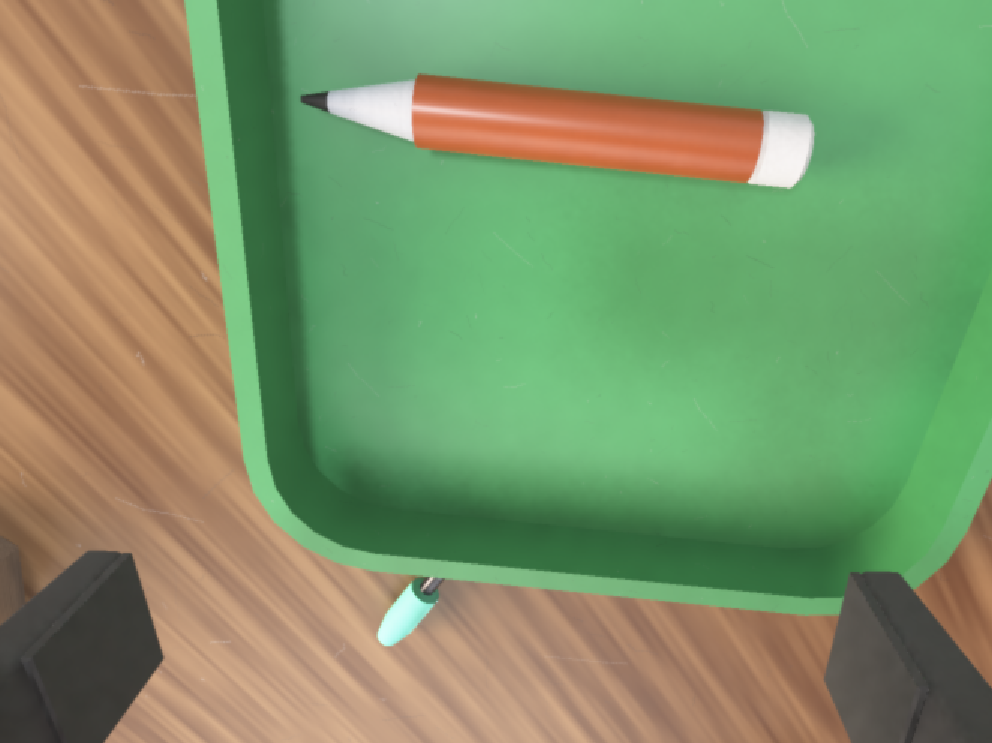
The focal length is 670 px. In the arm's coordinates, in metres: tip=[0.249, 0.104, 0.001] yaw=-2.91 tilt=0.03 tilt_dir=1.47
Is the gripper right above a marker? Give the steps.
Marker: pixel (582, 128)
Spot straight below the gripper: (520, 408)
Gap right in the image ≈ 0.012 m
Gap up in the image ≈ 0.060 m
Image right, in the arm's axes = (cos(yaw), sin(yaw)) = (cos(-2.91), sin(-2.91)) = (-0.973, -0.230)
Image up, in the arm's axes = (-sin(yaw), cos(yaw)) = (0.230, -0.973)
Move = gap right · image right + gap up · image up = 0.012 · (-0.973, -0.230) + 0.060 · (0.230, -0.973) = (0.002, -0.061) m
Target = tip + move = (0.249, 0.104) + (0.002, -0.061) = (0.251, 0.043) m
Length of the move = √(0.002² + (-0.061)²) = 0.061 m
Lined up (within 0.02 m)? 0.061 ≥ 0.02, so no
